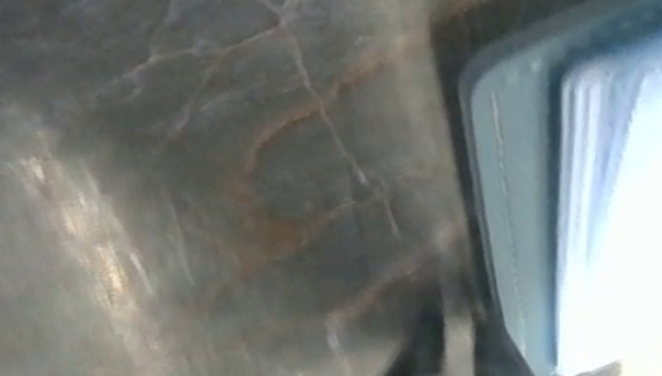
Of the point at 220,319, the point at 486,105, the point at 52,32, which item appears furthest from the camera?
the point at 220,319

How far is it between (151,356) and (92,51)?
2.20 inches

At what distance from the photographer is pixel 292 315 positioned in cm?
12.8

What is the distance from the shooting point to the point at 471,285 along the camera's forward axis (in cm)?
13.9

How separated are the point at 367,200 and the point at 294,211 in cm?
1.0

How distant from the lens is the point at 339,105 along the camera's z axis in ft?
0.321

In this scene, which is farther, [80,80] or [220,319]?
[220,319]

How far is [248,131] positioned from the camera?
0.097 m

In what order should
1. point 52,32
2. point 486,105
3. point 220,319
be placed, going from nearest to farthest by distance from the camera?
point 52,32 < point 486,105 < point 220,319

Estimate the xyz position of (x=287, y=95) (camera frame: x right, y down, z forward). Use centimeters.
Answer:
(-0.4, -1.0, 9.4)

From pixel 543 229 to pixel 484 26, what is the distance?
3.5 cm

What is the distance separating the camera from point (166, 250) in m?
0.108

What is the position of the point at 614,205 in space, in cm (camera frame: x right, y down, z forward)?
(4.1, 0.2, 11.2)

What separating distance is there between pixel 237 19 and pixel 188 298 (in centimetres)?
4.6

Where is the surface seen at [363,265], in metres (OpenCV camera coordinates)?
(0.005, 0.012, 0.124)

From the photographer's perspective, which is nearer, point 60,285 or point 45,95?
point 45,95

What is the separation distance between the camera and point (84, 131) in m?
0.090

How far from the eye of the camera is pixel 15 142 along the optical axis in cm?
8.8

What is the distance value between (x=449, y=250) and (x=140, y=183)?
5.2 centimetres

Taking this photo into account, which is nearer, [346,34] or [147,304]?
[346,34]

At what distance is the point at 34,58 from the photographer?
8.2 cm

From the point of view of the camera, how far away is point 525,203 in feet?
0.366

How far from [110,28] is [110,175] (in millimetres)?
20
